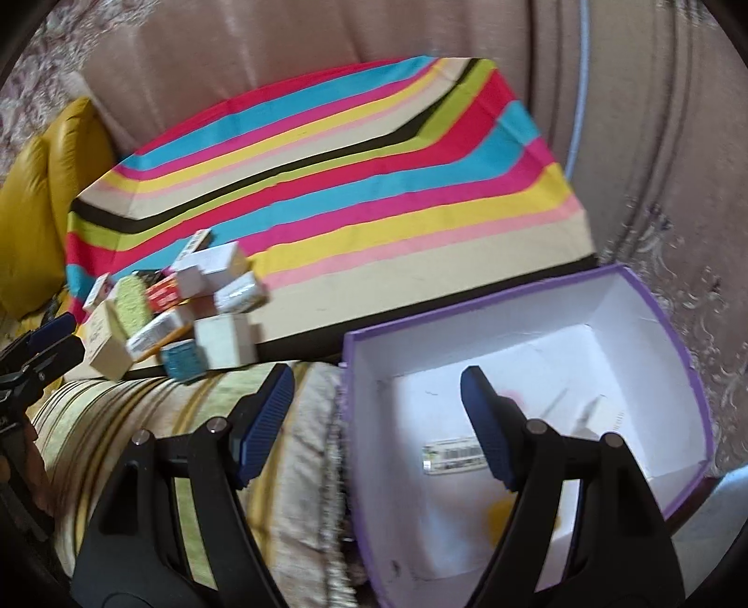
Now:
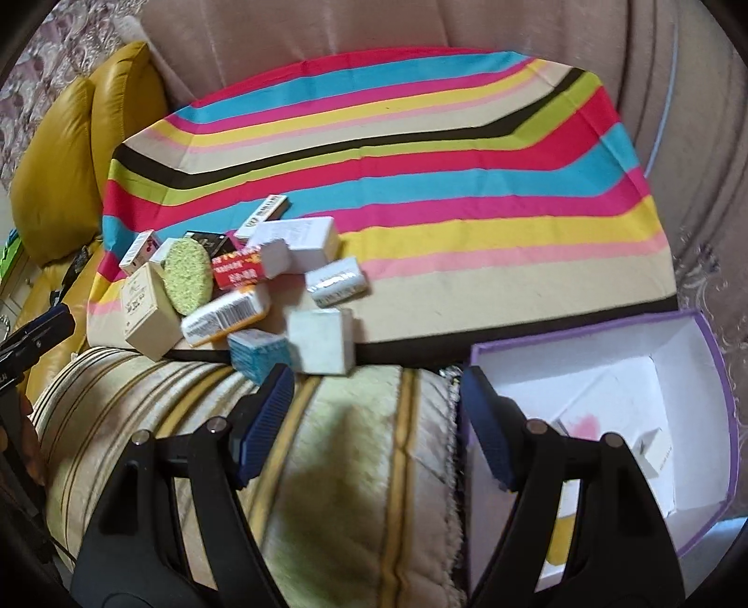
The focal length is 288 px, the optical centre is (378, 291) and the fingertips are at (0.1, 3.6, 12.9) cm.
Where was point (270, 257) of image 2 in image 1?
[186, 281]
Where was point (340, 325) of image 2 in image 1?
[232, 325]
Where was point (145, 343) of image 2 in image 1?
[106, 367]
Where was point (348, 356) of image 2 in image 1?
[246, 353]
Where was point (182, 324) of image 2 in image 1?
[127, 344]
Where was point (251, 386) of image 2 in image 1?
[175, 385]
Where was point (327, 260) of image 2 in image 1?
[232, 278]
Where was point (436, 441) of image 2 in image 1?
[318, 420]
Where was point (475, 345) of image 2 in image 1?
[348, 333]
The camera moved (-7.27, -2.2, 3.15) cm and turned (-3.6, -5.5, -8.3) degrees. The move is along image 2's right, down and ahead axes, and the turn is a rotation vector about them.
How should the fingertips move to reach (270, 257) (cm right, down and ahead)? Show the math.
In image 1: (186, 281)
Lens distortion: too large to triangulate
Estimated depth ≈ 21.1 cm
Right of the camera ≈ -8.3 cm
Down from the camera ≈ -2.6 cm
Offset = (right, down, depth) - fingertips = (-8.3, -2.6, 21.1) - (0.1, 3.6, 12.9) = (-8.4, -6.2, 8.2) cm
If I closed now, would that point be between the fingertips? no
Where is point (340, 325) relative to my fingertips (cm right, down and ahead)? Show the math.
In image 1: (232, 325)
Lens distortion: too large to triangulate
Estimated depth ≈ 18.2 cm
Right of the camera = (x - centre x) · depth / focal length = (340 - 378) · 18.2 / 288 = -2.4 cm
Down from the camera = (y - centre y) · depth / focal length = (325 - 291) · 18.2 / 288 = 2.1 cm
Offset = (right, down, depth) - fingertips = (-2.4, 2.1, 18.2) - (0.1, 3.6, 12.9) = (-2.5, -1.5, 5.3) cm
If I closed now, would that point be between the fingertips? no
